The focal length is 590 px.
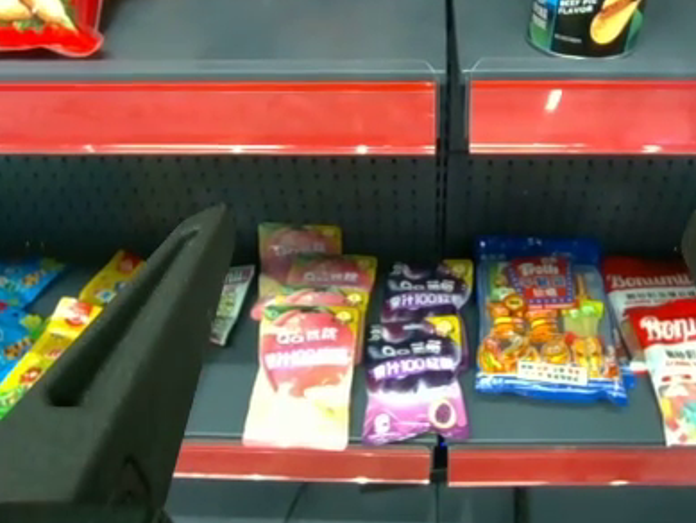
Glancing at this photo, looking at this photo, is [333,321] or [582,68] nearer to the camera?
[582,68]

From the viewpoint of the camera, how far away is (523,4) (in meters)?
0.388

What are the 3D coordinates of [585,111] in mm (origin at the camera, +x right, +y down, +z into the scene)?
(130, -82, 305)

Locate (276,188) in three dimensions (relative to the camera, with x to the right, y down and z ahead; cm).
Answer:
(-8.7, -9.1, 75.1)

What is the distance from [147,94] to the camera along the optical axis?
34.3 cm

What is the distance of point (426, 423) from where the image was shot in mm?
600

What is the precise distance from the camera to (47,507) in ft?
0.225

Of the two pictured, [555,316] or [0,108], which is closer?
[0,108]

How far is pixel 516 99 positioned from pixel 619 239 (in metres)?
0.525

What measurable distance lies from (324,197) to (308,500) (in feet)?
1.711

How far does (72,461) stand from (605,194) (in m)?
0.732

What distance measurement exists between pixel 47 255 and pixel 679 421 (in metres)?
0.832

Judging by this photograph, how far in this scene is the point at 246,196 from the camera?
763mm

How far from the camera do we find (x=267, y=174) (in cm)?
73.7

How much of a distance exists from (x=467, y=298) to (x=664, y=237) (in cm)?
29.4

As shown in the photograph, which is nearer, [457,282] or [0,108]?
[0,108]

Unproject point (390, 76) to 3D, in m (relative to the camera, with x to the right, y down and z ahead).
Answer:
(0.024, -0.101, 0.317)

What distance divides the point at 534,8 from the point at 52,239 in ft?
2.409

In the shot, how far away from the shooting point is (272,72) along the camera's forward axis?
12.88 inches

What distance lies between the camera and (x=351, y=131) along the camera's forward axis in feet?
1.080

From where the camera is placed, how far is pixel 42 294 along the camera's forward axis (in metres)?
0.817
